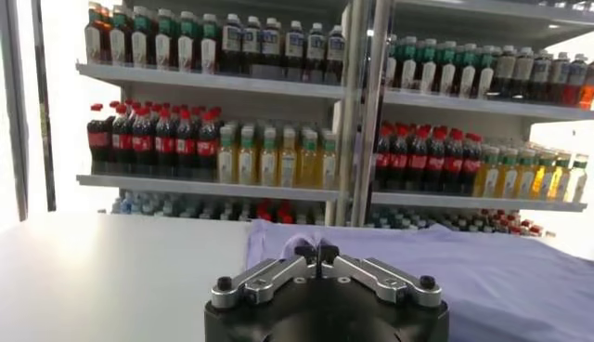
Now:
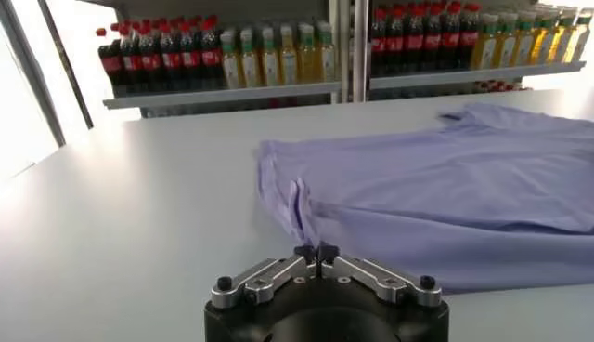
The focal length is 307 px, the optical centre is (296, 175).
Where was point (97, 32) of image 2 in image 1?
[92, 107]
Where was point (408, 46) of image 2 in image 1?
[412, 165]
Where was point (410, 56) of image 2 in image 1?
[413, 175]
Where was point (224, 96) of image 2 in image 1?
[213, 189]
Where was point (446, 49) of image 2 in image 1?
[450, 173]
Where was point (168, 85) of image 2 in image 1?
[154, 169]
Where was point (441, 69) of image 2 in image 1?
[443, 191]
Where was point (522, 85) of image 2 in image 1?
[521, 217]
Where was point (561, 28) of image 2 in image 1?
[558, 168]
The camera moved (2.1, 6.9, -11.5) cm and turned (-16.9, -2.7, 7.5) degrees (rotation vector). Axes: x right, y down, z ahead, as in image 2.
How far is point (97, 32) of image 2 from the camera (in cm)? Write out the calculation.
Match in image 1: (92, 107)
Lens distortion: small
Without the rotation = (92, 107) rotated by (16.9, 2.7, -7.5) degrees = (79, 37)
Parallax in x = 79 - 97 = -18 px
Pixels from centre = 79 - 296 = -217 px
Depth = (focal length * move right - pixels from centre * move ahead) / parallax = (307 * 2.1 - (-217) * (-11.5)) / (-18) = (644.7 - 2495.5) / (-18) = -1850.8 / (-18) = 102.8 cm
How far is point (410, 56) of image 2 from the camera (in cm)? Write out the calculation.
Match in image 1: (413, 175)
Lens distortion: small
Without the rotation = (413, 175) rotated by (16.9, 2.7, -7.5) degrees = (429, 63)
Parallax in x = 429 - 410 = 19 px
Pixels from centre = 429 - 296 = 133 px
Depth = (focal length * move right - pixels from centre * move ahead) / parallax = (307 * 2.1 - 133 * (-11.5)) / 19 = (644.7 - (-1529.5)) / 19 = 2174.2 / 19 = 114.4 cm
